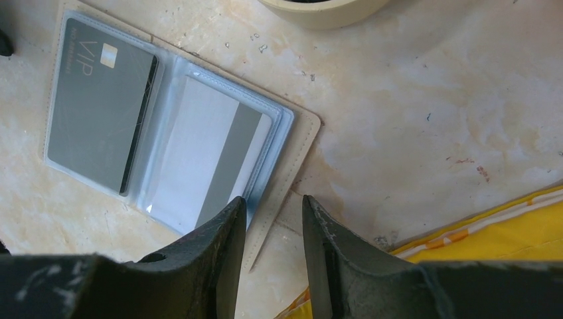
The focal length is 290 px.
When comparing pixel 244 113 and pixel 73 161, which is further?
pixel 73 161

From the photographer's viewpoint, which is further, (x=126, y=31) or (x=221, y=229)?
(x=126, y=31)

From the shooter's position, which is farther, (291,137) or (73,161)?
(73,161)

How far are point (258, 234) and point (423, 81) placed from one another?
0.12m

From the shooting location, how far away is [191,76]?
144mm

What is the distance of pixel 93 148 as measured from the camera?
0.551 ft

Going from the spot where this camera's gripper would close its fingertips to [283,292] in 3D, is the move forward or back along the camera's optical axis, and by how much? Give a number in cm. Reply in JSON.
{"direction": "forward", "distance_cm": 2.1}

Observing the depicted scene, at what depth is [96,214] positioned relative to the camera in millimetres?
195

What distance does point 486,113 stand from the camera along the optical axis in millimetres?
122

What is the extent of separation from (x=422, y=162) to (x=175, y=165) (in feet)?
0.42

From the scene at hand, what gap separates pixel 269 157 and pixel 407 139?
2.59 inches

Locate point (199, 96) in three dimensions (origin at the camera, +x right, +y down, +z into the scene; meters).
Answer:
(-0.042, -0.033, 0.145)

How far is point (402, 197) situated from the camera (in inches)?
5.47

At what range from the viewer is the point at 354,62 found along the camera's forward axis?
0.13 metres

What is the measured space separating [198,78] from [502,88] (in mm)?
137

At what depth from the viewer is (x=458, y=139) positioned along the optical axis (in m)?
0.13

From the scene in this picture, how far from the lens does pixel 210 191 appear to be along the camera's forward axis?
0.16 m

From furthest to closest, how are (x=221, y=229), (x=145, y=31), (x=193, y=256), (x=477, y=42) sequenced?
(x=145, y=31)
(x=477, y=42)
(x=221, y=229)
(x=193, y=256)

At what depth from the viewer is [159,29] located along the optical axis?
0.15m

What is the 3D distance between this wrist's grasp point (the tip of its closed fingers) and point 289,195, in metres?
0.01

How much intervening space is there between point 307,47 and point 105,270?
0.412 feet

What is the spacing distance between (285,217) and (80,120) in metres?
0.13

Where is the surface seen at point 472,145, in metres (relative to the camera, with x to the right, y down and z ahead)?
(0.084, -0.007, 0.126)

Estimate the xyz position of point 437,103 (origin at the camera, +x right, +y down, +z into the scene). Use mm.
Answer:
(69, -26, 126)

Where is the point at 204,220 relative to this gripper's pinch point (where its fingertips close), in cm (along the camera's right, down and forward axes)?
(-3.9, 1.2, 1.2)

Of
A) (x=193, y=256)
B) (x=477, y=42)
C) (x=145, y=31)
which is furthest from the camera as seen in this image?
(x=145, y=31)

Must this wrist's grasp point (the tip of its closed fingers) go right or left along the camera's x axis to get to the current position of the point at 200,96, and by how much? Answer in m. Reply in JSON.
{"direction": "left", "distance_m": 0.037}
